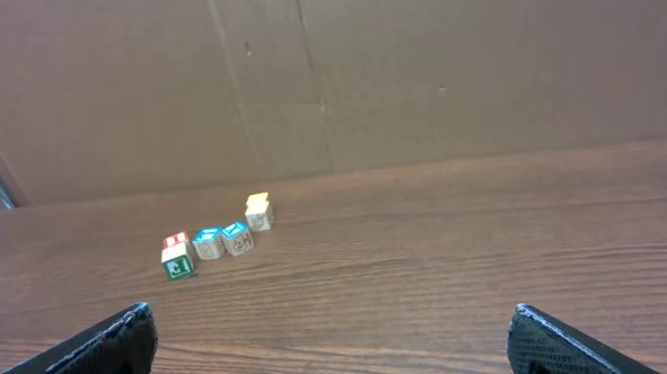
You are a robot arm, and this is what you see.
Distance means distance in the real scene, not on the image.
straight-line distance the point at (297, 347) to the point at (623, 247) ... 0.323 meters
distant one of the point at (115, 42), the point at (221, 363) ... the point at (115, 42)
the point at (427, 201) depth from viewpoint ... 0.503 meters
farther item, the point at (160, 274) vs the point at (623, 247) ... the point at (160, 274)
